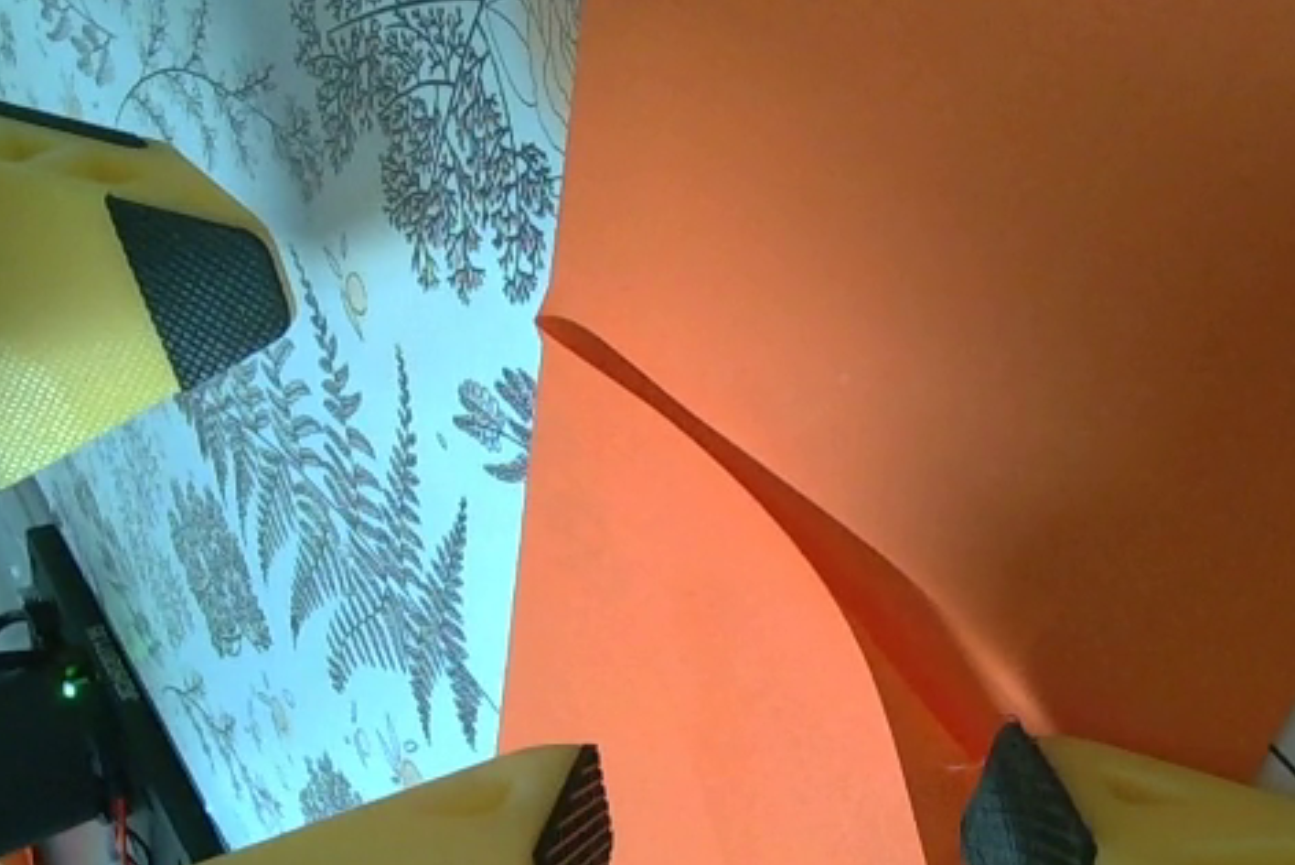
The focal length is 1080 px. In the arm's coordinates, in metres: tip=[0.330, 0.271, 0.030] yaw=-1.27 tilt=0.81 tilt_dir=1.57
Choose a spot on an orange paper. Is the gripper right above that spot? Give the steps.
Orange paper: at (1098, 122)
Spot straight below the gripper: (935, 710)
Gap right in the picture ≈ 0.015 m
Gap up in the picture ≈ 0.056 m
Picture right, in the arm's axes = (cos(yaw), sin(yaw)) = (cos(-1.27), sin(-1.27)) = (0.296, -0.955)
Picture up, in the arm's axes = (-sin(yaw), cos(yaw)) = (0.955, 0.296)
Move = gap right × picture right + gap up × picture up = 0.015 × (0.296, -0.955) + 0.056 × (0.955, 0.296) = (0.058, 0.002) m
Goal = tip + move = (0.330, 0.271) + (0.058, 0.002) = (0.388, 0.273) m
Length of the move = √(0.058² + 0.002²) = 0.058 m
Lined up (within 0.02 m)? 0.058 ≥ 0.02, so no
